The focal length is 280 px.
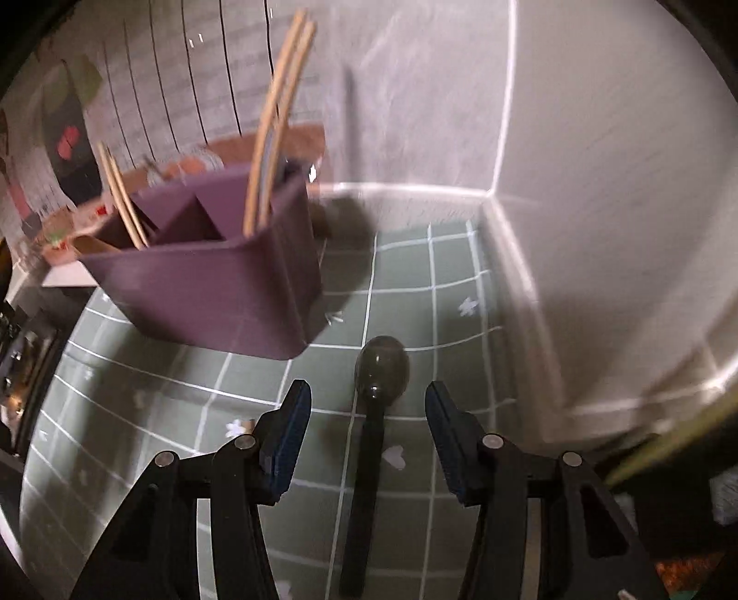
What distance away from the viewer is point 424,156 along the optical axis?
0.688ft

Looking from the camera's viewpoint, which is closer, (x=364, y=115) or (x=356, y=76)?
(x=356, y=76)

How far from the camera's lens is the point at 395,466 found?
0.141 meters

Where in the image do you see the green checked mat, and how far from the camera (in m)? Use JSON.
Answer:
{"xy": [461, 276], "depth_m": 0.202}

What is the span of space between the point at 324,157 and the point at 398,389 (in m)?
0.196

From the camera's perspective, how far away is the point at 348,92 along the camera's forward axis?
172 mm

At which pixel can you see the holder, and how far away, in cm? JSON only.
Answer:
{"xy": [207, 276], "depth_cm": 12.7}

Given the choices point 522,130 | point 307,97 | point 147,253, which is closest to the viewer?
point 147,253

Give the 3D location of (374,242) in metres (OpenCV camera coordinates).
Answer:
(0.005, -0.065, 0.255)

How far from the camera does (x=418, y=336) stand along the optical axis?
0.625 ft

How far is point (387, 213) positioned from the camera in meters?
0.245

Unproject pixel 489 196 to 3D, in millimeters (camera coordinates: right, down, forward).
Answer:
(108, -104, 222)

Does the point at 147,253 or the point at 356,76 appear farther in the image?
the point at 356,76

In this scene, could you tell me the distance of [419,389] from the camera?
16.8 centimetres

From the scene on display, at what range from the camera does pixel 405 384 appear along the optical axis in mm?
171

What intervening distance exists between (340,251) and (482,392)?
17.5 centimetres

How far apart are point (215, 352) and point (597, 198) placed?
254mm

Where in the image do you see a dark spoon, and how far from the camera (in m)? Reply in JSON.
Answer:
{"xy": [382, 364], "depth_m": 0.177}

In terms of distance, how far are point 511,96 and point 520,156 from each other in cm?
5.6

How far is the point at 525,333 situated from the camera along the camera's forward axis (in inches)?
5.44
